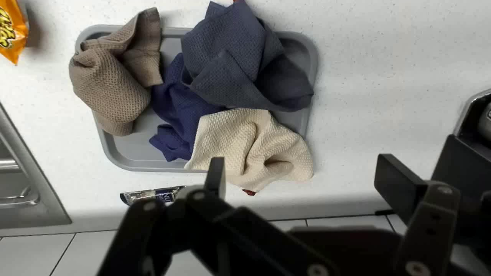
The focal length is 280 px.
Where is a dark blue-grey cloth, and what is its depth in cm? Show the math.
Location: (241, 74)
Endpoints: (197, 24), (278, 110)
Apparent size = sqrt((278 - 197)**2 + (110 - 24)**2) = 118 px
Real size ~ 18.4 cm
Depth = focal length * real size / apparent size = 280 * 18.4 / 118 = 43.7 cm
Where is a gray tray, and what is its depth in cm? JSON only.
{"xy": [130, 151], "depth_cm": 60.1}
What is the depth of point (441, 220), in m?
0.087
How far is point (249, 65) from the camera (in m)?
0.414
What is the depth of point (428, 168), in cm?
63.9
